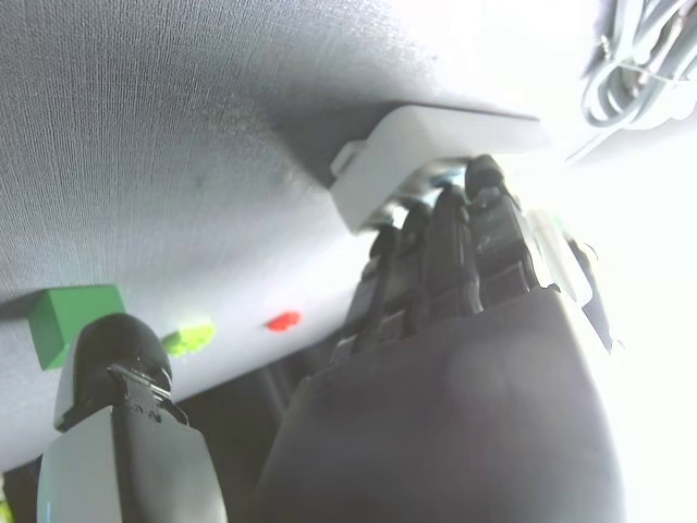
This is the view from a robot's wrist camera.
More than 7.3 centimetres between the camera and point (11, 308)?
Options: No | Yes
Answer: Yes
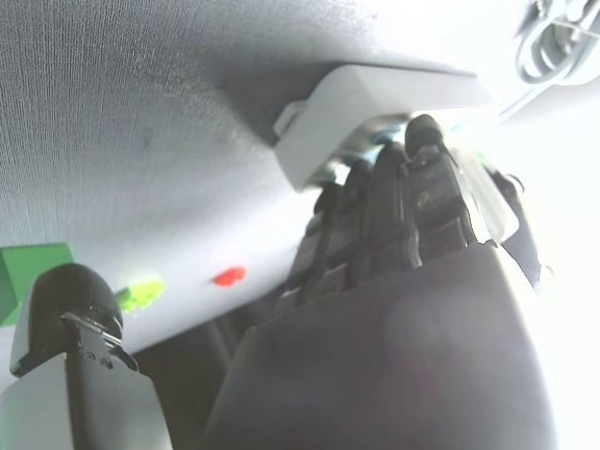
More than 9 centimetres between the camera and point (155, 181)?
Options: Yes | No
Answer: Yes
